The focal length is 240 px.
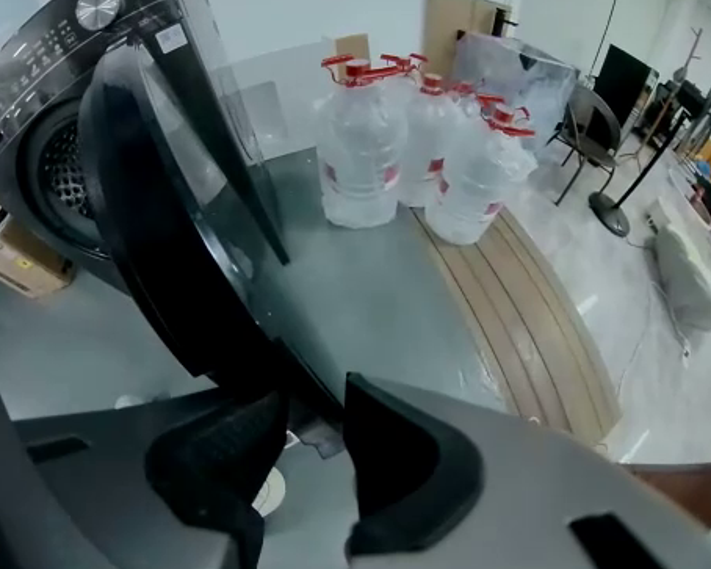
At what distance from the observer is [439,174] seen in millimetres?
817

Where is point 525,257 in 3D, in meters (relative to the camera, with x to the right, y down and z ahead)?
(0.761, -0.105, 0.956)

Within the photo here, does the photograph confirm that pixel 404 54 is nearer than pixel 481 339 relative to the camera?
No

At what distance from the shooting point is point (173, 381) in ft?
2.092

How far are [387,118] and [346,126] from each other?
0.370ft

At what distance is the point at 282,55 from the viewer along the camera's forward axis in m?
0.667

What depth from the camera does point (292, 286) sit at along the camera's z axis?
30.23 inches

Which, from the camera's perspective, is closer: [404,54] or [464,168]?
[464,168]

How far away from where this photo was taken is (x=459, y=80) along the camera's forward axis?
103.7 cm

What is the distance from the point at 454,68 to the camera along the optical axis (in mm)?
1027

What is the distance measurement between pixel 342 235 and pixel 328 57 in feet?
2.567

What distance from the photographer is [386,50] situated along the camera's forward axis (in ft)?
3.003

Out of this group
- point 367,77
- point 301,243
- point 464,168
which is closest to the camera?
point 367,77

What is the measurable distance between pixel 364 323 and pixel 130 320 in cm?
92.0

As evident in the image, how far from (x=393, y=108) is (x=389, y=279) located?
52.1 cm

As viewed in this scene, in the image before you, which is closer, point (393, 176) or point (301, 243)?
point (393, 176)

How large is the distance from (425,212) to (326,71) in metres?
0.762

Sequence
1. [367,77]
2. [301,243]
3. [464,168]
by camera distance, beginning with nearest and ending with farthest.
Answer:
[367,77] → [464,168] → [301,243]

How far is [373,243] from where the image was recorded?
0.853m

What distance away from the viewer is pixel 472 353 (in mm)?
719

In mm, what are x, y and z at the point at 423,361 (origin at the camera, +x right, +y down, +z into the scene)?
(207, 231, 700)

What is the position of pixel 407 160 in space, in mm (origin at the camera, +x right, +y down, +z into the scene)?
(203, -451, 802)

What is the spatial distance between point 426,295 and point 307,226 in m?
0.502
